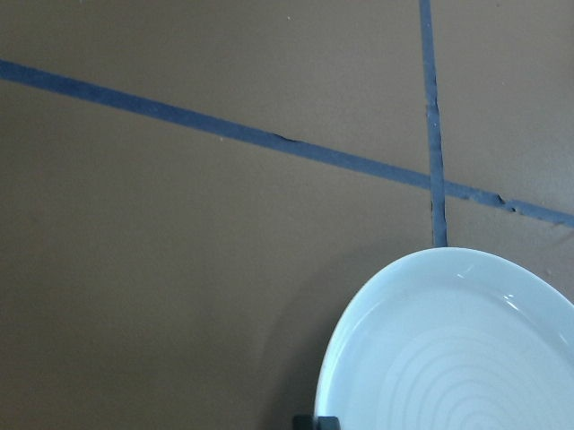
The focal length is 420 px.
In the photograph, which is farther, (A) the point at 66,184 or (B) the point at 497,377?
(B) the point at 497,377

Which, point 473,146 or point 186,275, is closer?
point 186,275

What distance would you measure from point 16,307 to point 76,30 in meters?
0.136

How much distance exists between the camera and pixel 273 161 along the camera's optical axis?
0.720 feet

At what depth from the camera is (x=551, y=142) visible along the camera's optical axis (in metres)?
0.302

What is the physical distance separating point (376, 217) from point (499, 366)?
104 millimetres

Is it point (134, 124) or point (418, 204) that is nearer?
point (134, 124)

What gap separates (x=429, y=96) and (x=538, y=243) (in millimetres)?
118

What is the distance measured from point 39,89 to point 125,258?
0.089 m

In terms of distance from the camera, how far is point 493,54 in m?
0.314

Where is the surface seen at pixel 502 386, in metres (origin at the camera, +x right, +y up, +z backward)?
(0.114, -0.090, -0.221)

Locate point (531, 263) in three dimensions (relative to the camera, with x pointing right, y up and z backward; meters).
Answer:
(0.151, -0.029, -0.258)

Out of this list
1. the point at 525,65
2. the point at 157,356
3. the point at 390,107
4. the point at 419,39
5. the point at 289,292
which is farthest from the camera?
the point at 525,65

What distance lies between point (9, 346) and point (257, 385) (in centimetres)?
9.8

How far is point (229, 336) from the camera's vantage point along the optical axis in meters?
0.183

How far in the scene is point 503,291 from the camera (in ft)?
0.760

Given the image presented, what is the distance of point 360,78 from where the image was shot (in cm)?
26.1

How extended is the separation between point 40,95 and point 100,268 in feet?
0.282

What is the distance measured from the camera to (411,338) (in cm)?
20.9

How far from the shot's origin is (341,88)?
25.3 centimetres

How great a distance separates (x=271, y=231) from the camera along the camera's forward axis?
0.676 ft

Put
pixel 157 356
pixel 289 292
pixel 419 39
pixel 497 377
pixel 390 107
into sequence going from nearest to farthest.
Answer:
1. pixel 157 356
2. pixel 289 292
3. pixel 497 377
4. pixel 390 107
5. pixel 419 39

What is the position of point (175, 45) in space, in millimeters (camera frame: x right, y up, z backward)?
(-60, 92, -223)
